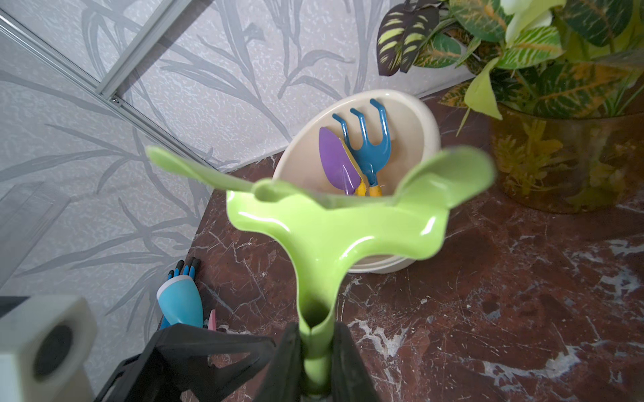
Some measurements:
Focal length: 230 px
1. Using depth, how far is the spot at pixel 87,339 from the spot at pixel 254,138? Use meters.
Close to 0.681m.
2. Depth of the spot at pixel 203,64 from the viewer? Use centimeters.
Approximately 55.7cm.
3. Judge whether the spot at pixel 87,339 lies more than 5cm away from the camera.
Yes
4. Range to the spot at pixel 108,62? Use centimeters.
Around 58.1cm.
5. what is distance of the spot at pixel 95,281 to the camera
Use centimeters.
59.8cm from the camera.
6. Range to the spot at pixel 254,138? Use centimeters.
It's roughly 74.1cm from the lens.
